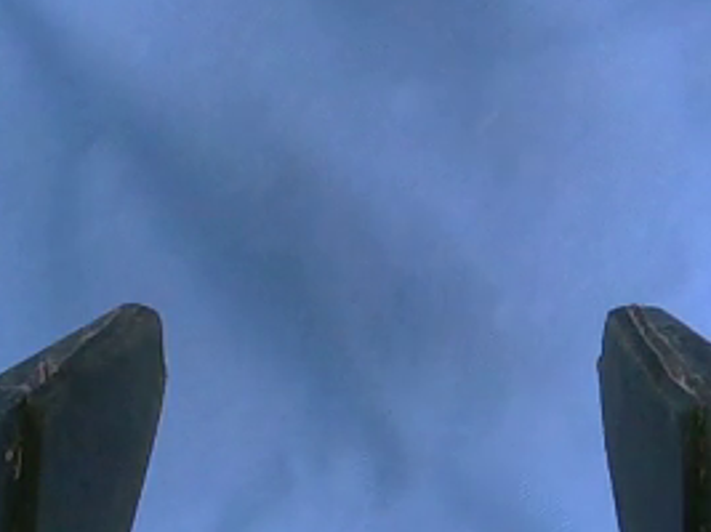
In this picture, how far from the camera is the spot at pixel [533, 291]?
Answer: approximately 0.205 metres
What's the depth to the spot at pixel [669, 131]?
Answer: approximately 0.191 metres
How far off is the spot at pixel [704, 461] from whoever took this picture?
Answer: approximately 0.096 metres
